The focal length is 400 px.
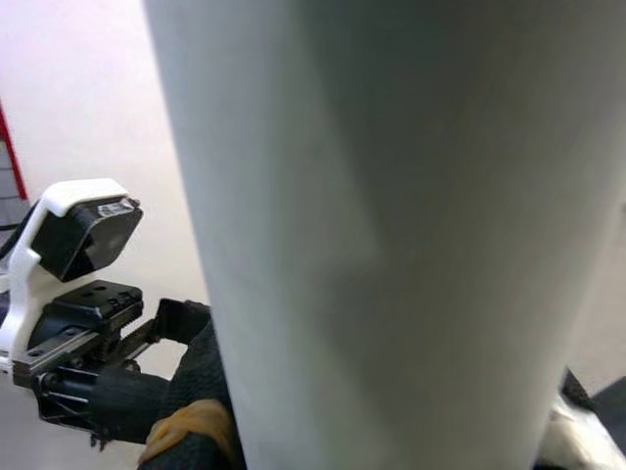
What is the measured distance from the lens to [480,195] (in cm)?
4.4

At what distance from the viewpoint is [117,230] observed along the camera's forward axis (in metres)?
0.200

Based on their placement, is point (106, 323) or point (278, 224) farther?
point (106, 323)

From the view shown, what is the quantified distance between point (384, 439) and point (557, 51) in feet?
0.178

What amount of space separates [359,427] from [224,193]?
3.9 centimetres

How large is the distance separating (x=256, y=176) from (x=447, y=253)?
0.024 m

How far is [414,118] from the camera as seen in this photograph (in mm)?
41

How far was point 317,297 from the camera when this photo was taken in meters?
0.051

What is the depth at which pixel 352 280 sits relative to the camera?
1.91 inches

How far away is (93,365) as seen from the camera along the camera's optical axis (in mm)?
185

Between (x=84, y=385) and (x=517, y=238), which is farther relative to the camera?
(x=84, y=385)

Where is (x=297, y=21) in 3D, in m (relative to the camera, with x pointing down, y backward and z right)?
(-0.021, -0.040, -0.002)

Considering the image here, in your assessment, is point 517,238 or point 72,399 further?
point 72,399

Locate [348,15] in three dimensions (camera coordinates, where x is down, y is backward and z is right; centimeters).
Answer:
(-2.1, -3.9, 0.3)

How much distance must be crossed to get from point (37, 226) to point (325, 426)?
173 millimetres

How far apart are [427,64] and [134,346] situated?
0.230 metres

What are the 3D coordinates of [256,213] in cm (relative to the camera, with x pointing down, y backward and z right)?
(-0.2, -4.9, -0.7)

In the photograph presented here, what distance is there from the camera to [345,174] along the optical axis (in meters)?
0.044

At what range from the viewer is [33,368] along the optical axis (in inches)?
6.48

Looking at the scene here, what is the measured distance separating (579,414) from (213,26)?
7.6cm

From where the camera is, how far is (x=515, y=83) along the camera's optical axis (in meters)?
0.041
